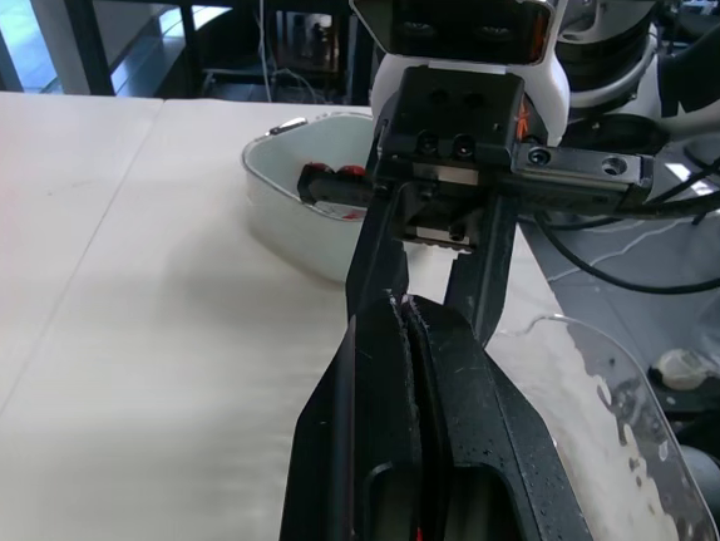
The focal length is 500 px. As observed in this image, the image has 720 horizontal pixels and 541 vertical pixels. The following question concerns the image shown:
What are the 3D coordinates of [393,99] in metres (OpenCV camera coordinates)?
(0.010, -0.052, 0.151)

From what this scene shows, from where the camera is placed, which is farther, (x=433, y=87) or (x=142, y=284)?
(x=142, y=284)

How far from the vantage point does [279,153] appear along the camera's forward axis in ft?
1.436

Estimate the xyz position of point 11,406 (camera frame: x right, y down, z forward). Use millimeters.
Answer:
(-210, 82, 294)

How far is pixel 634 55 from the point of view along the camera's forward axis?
10.47 inches

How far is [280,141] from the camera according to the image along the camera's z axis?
43.4cm

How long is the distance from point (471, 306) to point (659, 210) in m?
0.067

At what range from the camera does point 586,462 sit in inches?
11.53

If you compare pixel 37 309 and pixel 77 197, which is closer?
pixel 37 309

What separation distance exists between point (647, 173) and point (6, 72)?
1251 millimetres

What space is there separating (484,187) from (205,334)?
259mm

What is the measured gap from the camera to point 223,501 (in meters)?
0.260

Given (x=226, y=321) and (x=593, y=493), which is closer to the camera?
(x=593, y=493)

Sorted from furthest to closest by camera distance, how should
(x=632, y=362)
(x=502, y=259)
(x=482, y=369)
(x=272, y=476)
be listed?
(x=632, y=362) → (x=272, y=476) → (x=502, y=259) → (x=482, y=369)

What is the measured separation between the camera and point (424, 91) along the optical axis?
144 mm

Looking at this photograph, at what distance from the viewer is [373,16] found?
12.7cm

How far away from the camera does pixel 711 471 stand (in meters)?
0.381

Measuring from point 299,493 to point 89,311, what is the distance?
351 mm

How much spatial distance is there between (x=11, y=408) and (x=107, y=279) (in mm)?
118

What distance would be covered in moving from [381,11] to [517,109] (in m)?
0.045

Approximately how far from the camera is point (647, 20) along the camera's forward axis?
245mm

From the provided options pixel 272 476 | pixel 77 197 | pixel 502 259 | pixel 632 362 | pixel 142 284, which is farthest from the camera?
pixel 77 197

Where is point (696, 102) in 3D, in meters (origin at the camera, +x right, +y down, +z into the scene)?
(0.191, -0.095, 0.282)
